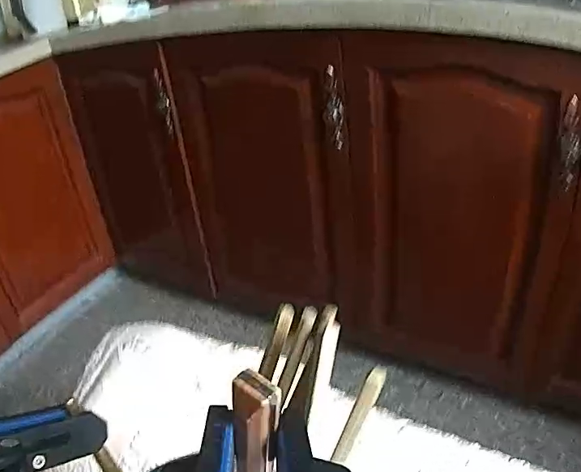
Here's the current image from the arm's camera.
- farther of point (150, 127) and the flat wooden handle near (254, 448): Point (150, 127)
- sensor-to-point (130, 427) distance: 15 inches
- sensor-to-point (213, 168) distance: 42 inches
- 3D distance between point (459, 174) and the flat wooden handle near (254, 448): 30 inches
